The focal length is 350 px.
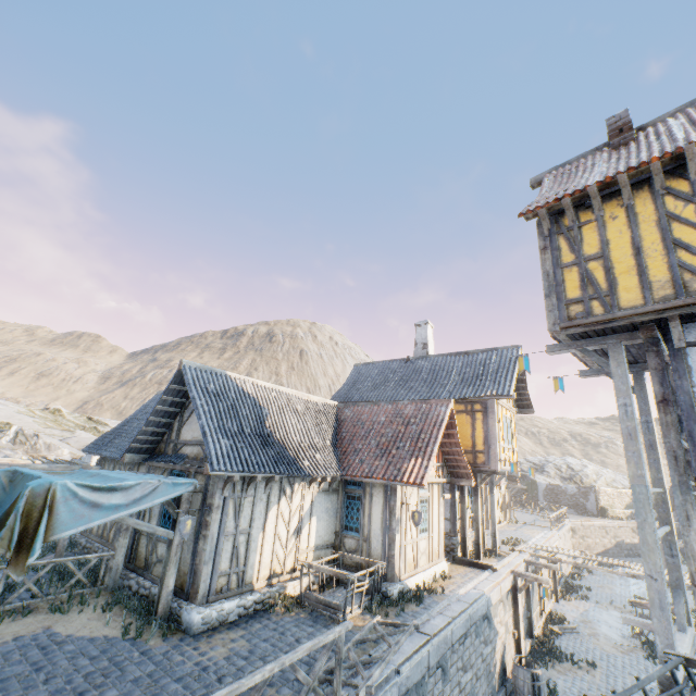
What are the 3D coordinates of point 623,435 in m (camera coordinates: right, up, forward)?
(5.51, -1.75, 6.95)

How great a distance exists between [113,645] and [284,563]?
4.37m

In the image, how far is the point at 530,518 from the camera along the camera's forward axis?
3206 cm

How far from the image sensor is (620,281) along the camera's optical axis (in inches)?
276

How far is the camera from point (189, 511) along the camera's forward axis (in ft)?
30.6

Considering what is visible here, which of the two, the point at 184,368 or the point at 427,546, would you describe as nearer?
the point at 184,368

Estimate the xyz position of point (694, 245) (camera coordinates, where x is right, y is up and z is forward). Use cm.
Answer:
(630, 187, 633)

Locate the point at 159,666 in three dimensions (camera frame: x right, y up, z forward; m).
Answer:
(-3.52, -5.94, 6.50)

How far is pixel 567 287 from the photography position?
7.71m

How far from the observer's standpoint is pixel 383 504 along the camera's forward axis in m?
11.6

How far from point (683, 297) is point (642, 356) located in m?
3.11

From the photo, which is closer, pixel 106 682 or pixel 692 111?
pixel 106 682

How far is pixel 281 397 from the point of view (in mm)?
13375

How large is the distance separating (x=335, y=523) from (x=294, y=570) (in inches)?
88.1

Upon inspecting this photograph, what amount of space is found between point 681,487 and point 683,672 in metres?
3.08

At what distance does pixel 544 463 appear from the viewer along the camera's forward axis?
50.6 meters

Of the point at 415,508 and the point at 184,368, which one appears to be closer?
the point at 184,368

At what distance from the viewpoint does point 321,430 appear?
13797mm

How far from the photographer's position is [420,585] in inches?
447

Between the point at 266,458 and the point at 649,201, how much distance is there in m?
10.8

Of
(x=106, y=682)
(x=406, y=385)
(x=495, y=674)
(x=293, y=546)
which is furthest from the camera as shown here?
(x=406, y=385)

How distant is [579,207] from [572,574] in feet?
98.4

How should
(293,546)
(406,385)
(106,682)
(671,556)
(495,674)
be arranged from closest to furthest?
(106,682), (671,556), (293,546), (495,674), (406,385)
